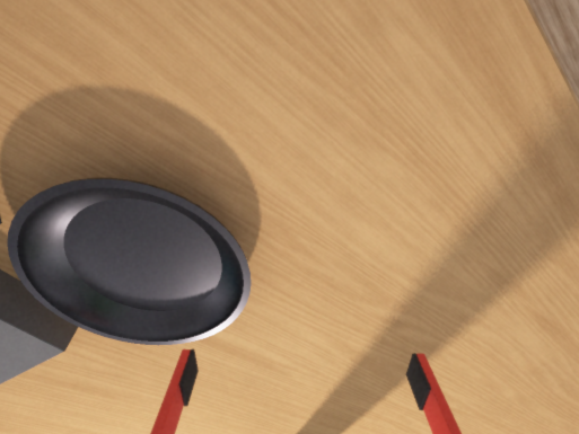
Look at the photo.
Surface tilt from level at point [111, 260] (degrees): 0°
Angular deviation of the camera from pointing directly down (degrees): 34°
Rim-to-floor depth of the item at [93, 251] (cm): 1.7 centimetres
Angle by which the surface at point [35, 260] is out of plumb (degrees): 41°
